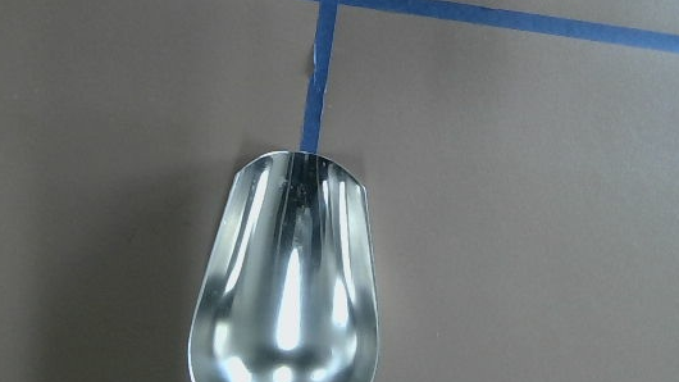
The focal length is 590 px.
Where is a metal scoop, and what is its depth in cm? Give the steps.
Location: (283, 341)
Opposite edges: (199, 299), (376, 299)
Span in pixels = 376 − 199 = 177 px
Real span ≈ 9.5 cm
Distance from the camera = focal length × real span / span in pixels = 590 × 9.5 / 177 = 31.7 cm
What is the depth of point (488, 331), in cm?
35.0
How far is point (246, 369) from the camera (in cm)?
31.0
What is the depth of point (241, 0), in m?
0.328
